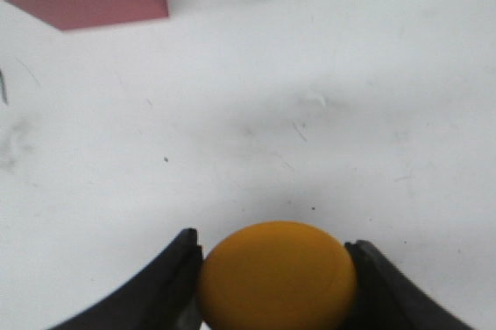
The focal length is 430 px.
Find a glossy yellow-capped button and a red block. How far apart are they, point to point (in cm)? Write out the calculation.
Glossy yellow-capped button: at (277, 287), depth ≈ 9.7 cm
Red block: at (68, 4), depth ≈ 20.0 cm
Gap in the image plane ≈ 14.1 cm
Depth gap = 20.0 - 9.7 = 10.3 cm
Total distance = √(gap in the image plane² + depth gap²) = √(14.1² + 10.3²) = 17.5 cm
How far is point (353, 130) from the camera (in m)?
0.240
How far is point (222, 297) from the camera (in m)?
0.096
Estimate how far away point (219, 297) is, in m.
0.096
